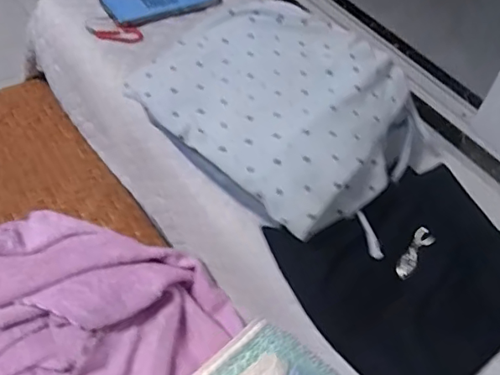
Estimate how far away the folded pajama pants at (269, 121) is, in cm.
58.5
